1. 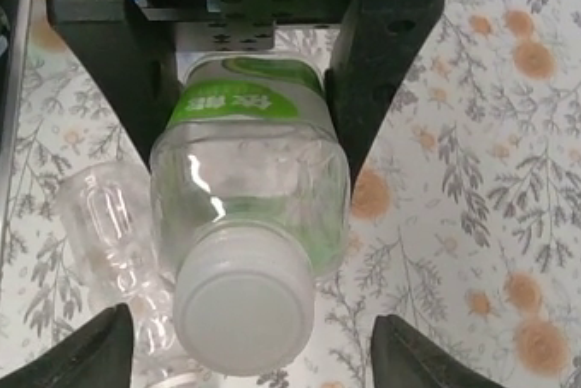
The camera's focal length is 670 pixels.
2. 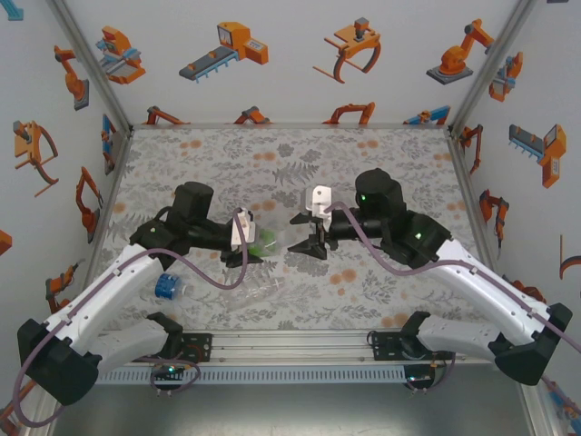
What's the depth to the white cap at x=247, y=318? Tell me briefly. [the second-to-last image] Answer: Somewhere near 0.15 m.
